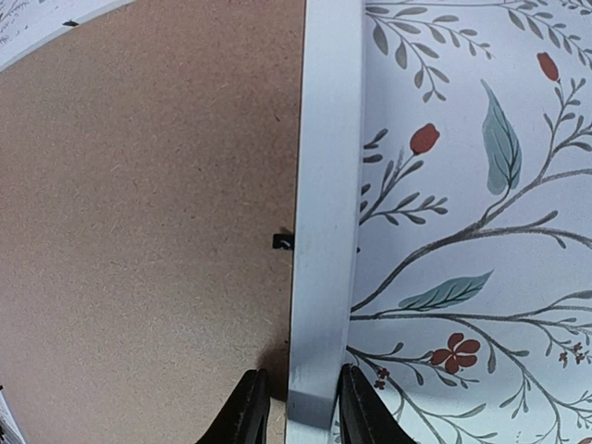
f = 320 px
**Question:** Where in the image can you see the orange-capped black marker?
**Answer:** not in this picture

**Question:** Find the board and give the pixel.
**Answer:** (138, 231)

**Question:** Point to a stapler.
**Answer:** not visible

